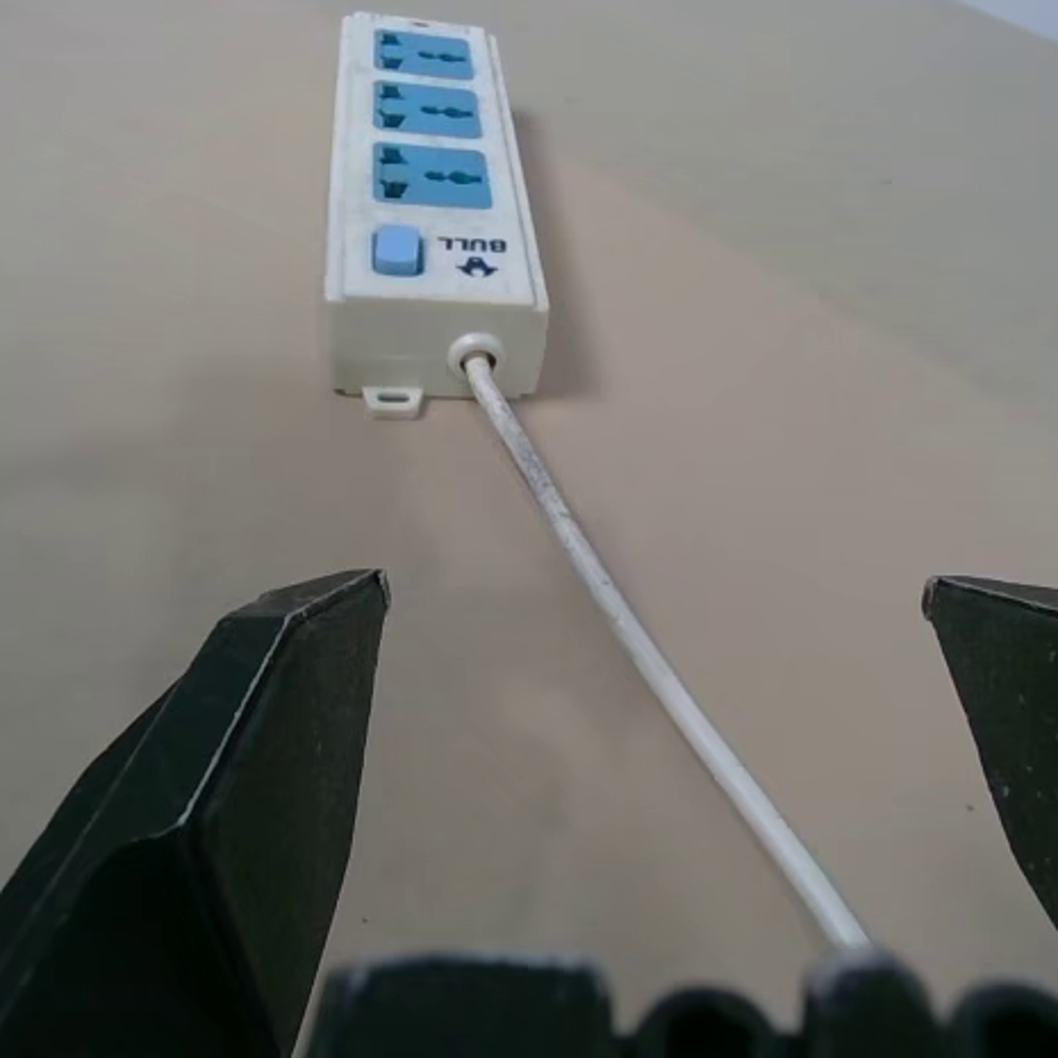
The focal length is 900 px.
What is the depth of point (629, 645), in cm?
20.1
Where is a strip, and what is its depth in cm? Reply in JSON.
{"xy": [431, 183], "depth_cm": 25.3}
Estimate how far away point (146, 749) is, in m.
0.063
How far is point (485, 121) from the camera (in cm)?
28.5
